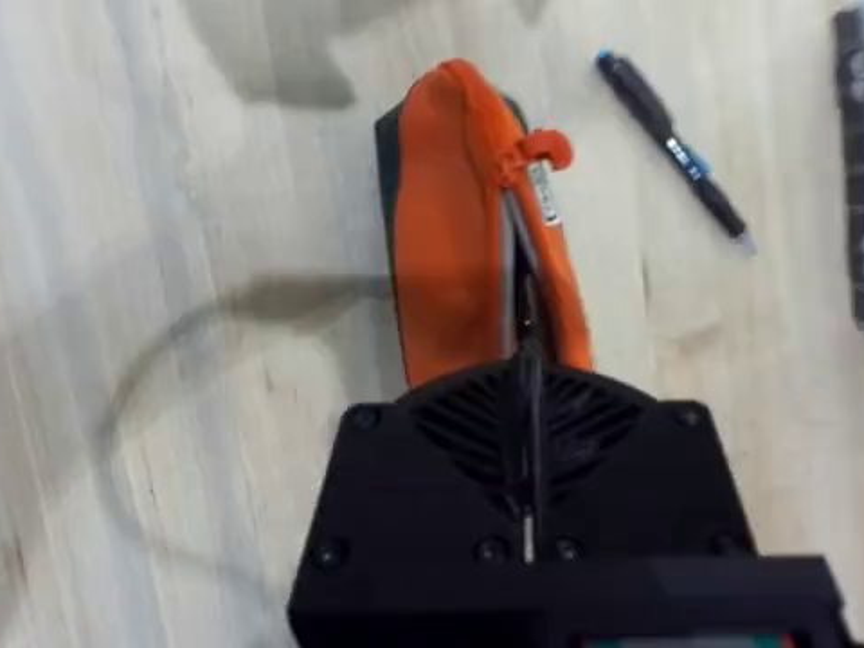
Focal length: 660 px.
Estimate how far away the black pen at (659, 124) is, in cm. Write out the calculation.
Physical span ≈ 14.4 cm
Opposite edges: (604, 52), (755, 249)
Apparent span = √((755 - 604)² + (249 - 52)²) = 248 px
Depth = focal length · physical span / apparent span = 660 · 14.4 / 248 = 38.3 cm
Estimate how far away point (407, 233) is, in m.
0.302
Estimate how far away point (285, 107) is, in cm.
32.1
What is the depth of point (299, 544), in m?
0.344
